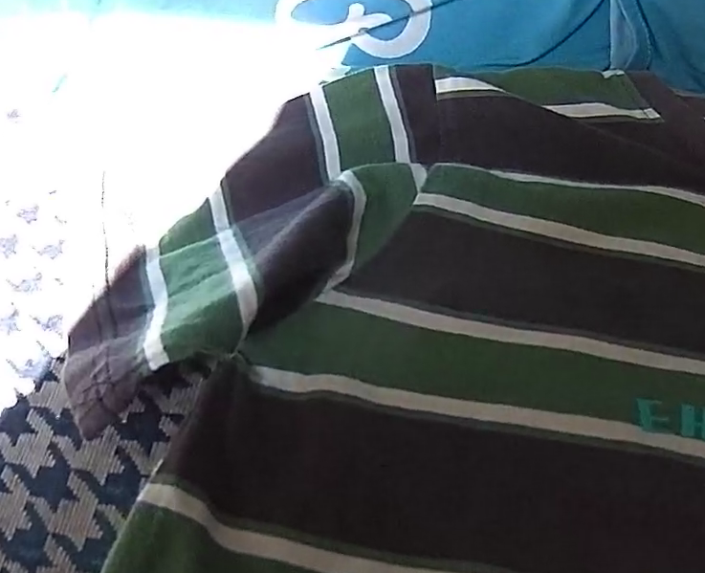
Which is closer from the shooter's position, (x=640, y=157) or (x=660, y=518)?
(x=660, y=518)

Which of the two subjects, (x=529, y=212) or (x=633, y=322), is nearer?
(x=633, y=322)

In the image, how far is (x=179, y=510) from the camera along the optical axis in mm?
168

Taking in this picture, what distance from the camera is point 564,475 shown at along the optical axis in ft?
0.57

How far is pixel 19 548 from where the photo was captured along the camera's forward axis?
17.6 centimetres

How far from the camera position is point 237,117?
0.35 metres

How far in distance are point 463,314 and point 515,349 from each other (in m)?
0.02

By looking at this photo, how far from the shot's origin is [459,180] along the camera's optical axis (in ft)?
0.86

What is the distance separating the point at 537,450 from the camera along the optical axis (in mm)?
181

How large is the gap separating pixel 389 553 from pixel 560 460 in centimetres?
5.2

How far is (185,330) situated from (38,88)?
0.27m

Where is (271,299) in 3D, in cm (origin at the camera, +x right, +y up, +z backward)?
(-2.4, -0.4, -20.9)

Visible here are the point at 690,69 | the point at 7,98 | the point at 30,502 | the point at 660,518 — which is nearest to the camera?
the point at 660,518

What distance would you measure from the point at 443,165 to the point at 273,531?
6.22 inches

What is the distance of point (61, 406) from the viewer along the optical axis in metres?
0.22

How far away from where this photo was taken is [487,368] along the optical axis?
0.20 m

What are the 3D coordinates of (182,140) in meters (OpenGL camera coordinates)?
(-0.083, 0.075, -0.342)

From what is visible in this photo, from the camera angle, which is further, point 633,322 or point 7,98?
point 7,98

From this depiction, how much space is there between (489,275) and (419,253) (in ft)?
0.08

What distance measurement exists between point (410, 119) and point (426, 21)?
78 mm

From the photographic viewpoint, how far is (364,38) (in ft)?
1.15

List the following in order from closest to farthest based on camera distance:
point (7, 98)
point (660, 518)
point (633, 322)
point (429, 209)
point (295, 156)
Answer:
point (660, 518) < point (633, 322) < point (429, 209) < point (295, 156) < point (7, 98)

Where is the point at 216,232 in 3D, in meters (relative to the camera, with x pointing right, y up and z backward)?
(-0.052, 0.022, -0.274)
